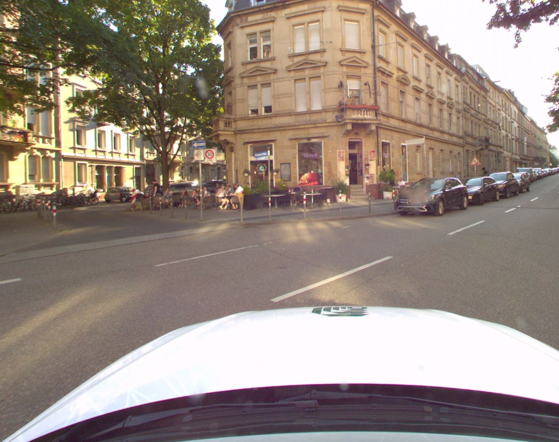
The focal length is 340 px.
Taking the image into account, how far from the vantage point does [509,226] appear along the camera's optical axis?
8874mm

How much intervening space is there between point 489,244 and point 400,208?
6101 mm

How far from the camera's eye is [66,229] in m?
13.8

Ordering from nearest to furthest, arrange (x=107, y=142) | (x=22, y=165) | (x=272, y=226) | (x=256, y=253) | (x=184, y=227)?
(x=256, y=253), (x=272, y=226), (x=184, y=227), (x=22, y=165), (x=107, y=142)

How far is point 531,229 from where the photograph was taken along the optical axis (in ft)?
26.9

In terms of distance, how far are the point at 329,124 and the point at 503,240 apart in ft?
46.0

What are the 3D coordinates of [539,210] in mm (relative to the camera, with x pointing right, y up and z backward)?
(10644, 349, -12370)

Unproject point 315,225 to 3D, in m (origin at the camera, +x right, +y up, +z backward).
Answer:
(1.35, -0.16, -11.99)

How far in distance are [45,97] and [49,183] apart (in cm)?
1637

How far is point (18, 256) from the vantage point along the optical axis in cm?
933

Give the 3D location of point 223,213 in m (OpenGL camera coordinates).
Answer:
(-2.60, 0.42, -17.48)

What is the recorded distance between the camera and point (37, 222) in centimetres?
1666

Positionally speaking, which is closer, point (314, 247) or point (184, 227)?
point (314, 247)

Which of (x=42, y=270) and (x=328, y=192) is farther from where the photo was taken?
(x=328, y=192)

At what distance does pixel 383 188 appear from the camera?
800 inches

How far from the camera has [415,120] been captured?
24.4m

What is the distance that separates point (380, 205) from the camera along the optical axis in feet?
55.5

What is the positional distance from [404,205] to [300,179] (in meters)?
9.38

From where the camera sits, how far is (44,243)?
35.8 feet

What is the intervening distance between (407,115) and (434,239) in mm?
18615

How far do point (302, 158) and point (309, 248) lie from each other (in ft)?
45.6

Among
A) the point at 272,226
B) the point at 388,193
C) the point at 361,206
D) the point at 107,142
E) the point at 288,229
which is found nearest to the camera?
the point at 288,229

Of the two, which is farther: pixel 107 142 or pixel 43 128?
pixel 107 142
